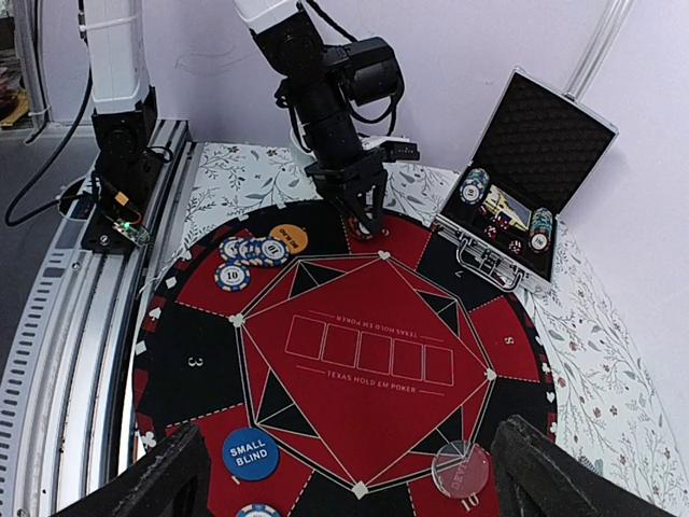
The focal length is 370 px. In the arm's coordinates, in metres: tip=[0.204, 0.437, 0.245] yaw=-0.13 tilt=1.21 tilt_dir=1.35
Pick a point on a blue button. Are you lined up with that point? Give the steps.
Blue button: pixel (250, 449)
Where the gripper would land, going straight down: (285, 505)
Error right in the picture ≈ -0.032 m
Error up in the picture ≈ 0.046 m
Picture right, in the arm's axes = (cos(yaw), sin(yaw)) = (cos(-0.13), sin(-0.13)) = (0.992, -0.130)
Picture up, in the arm's axes = (-sin(yaw), cos(yaw)) = (0.130, 0.992)
Move = error right × picture right + error up × picture up = -0.032 × (0.992, -0.130) + 0.046 × (0.130, 0.992) = (-0.026, 0.050) m
Goal = tip + move = (0.204, 0.437) + (-0.026, 0.050) = (0.178, 0.487) m
Distance to move = √((-0.026)² + 0.050²) = 0.056 m
Lined up (within 0.02 m)? 0.056 ≥ 0.02, so no
